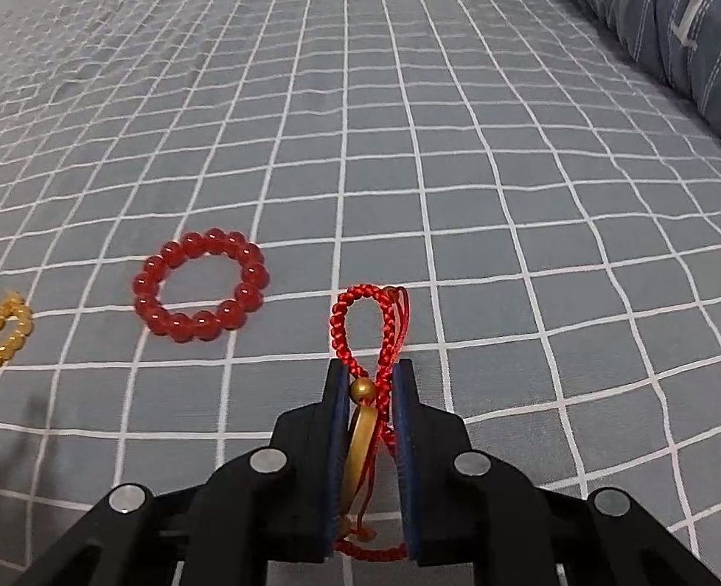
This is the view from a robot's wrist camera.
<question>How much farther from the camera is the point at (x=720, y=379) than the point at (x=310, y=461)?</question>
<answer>9.3cm</answer>
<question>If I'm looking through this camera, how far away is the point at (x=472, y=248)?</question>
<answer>23.9cm</answer>
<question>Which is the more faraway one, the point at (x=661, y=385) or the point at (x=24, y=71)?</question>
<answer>the point at (x=24, y=71)</answer>
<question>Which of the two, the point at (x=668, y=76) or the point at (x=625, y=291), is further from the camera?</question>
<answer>the point at (x=668, y=76)</answer>
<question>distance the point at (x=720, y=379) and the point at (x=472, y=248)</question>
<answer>15.3cm</answer>
